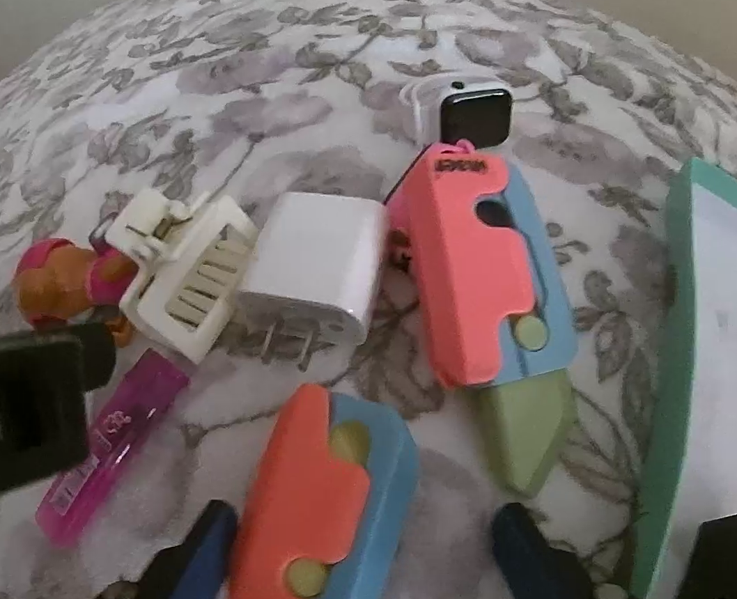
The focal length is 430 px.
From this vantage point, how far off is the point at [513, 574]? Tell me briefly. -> The point at [513, 574] sits 85 mm from the camera.
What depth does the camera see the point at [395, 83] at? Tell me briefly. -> Along the camera's viewing axis, the point at [395, 83] is 220 mm out.
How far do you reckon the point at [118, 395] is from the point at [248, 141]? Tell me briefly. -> Taking depth into account, the point at [118, 395] and the point at [248, 141] are 136 mm apart.
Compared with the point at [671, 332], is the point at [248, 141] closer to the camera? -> nope
